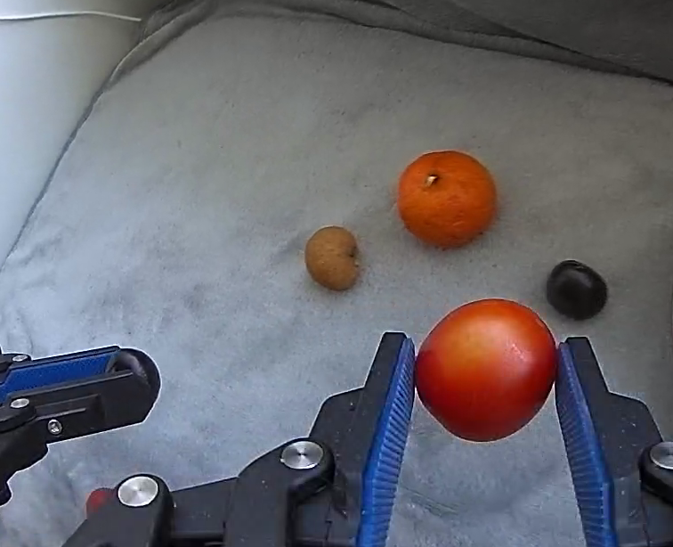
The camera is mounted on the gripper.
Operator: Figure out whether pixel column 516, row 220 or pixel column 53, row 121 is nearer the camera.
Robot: Pixel column 516, row 220 is closer to the camera.
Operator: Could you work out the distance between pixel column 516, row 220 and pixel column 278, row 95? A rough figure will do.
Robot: Looks like 18 cm.
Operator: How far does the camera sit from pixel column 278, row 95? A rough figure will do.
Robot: 33 cm, roughly.
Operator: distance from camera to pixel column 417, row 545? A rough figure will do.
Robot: Looks like 19 cm.
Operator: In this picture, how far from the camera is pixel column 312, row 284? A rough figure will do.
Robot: I'd estimate 26 cm.
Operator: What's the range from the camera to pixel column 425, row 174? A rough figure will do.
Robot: The camera is 22 cm from pixel column 425, row 174.
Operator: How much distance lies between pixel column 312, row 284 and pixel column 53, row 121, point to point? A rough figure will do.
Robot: That's roughly 33 cm.
